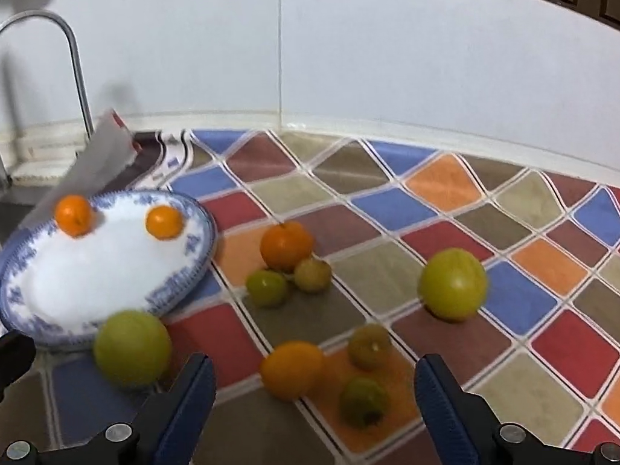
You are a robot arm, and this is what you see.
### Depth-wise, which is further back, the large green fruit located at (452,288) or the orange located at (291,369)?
The large green fruit

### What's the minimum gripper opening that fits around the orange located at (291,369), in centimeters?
About 3.8 centimeters

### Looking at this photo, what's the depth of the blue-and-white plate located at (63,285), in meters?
About 0.273 meters

